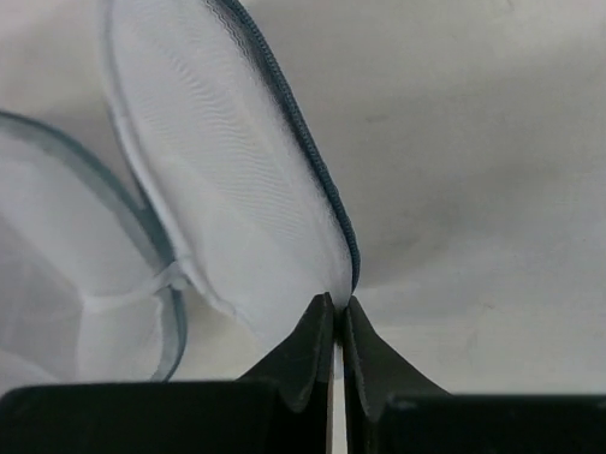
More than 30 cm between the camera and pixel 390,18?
No.
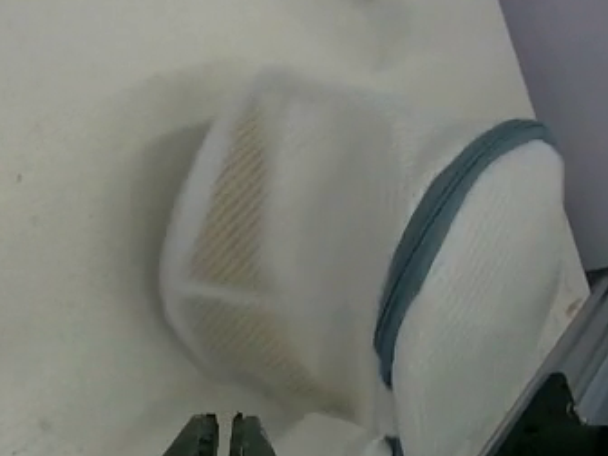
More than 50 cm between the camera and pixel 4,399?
No.
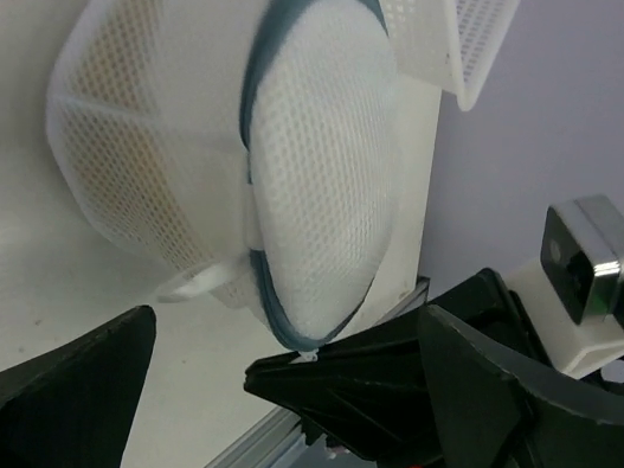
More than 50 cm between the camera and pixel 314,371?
No.
